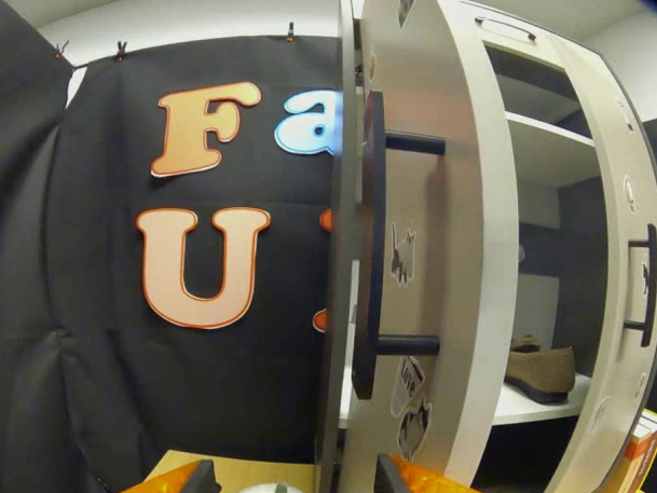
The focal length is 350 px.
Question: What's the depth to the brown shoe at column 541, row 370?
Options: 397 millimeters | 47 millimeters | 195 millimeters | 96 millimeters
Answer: 397 millimeters

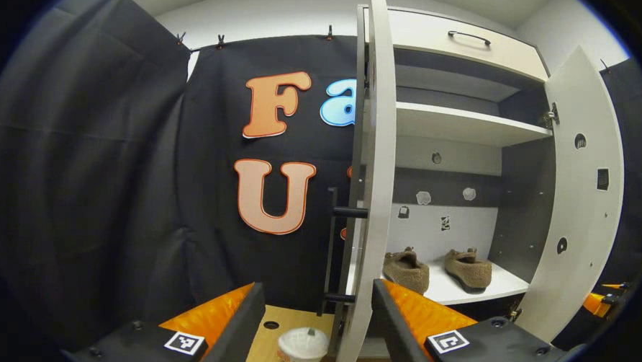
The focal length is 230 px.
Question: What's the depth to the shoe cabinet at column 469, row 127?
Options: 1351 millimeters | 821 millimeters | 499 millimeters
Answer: 499 millimeters

